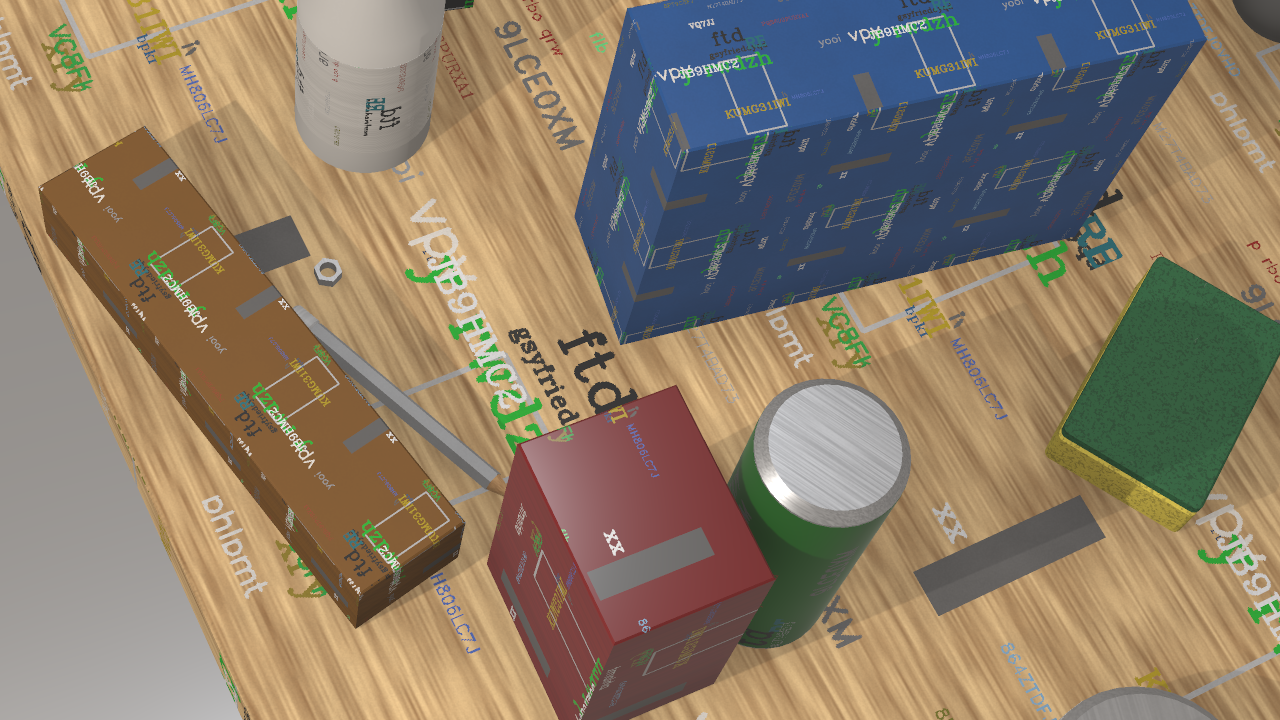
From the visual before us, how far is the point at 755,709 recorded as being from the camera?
837 mm

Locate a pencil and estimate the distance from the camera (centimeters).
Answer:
(405, 407), 85.9 centimeters

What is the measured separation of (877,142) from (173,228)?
264mm

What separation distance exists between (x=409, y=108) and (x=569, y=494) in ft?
0.69

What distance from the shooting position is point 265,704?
2.658 ft

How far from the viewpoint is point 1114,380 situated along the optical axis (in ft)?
2.92

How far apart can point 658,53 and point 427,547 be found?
19.3 cm

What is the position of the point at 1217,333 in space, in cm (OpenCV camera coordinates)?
(23.2, -1.1, 90.5)

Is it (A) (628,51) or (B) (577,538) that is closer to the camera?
(B) (577,538)

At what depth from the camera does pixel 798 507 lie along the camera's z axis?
730mm

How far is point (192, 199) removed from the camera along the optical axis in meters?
0.85

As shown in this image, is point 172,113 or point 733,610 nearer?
point 733,610

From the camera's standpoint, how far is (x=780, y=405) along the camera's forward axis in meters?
0.74

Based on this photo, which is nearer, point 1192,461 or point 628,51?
point 628,51

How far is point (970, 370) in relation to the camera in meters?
0.91

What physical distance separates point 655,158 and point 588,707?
19.3cm

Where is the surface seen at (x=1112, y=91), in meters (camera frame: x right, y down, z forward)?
(0.173, -0.099, 0.828)

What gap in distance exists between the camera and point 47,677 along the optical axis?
145.8 cm
